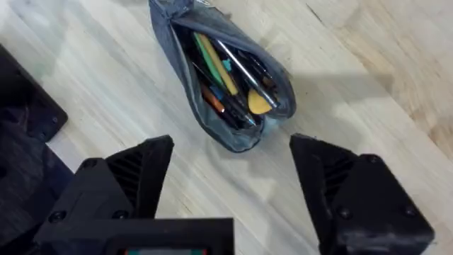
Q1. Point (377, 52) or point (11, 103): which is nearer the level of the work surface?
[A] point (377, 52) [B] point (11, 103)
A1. A

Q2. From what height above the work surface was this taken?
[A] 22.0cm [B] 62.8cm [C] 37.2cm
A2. C

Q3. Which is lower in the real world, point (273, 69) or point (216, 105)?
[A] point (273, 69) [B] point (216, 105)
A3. B

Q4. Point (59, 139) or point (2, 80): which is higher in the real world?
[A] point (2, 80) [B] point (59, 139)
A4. A

